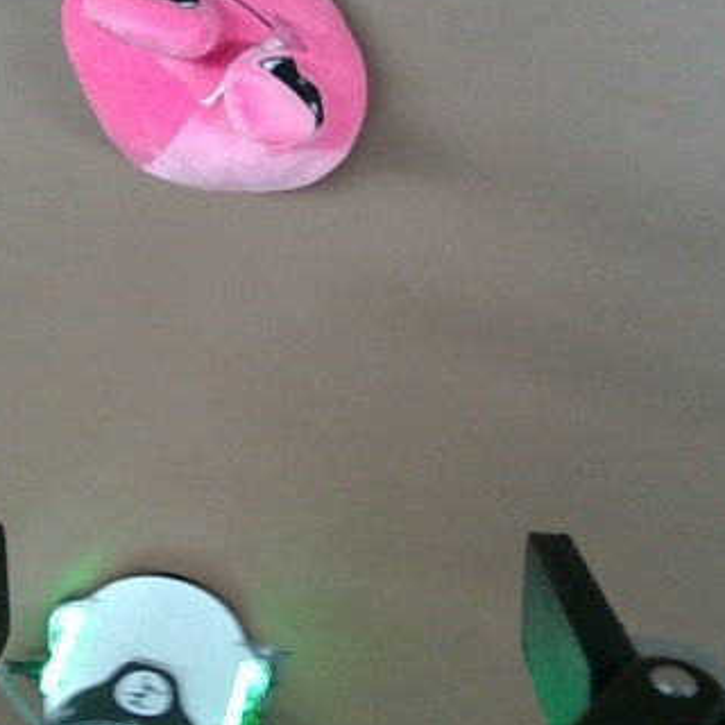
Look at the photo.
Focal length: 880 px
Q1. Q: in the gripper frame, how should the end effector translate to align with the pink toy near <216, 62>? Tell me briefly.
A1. 4.2 centimeters to the left and 13.2 centimeters up, roughly.

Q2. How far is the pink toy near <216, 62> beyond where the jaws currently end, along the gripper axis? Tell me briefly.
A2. Something like 27.8 centimeters.

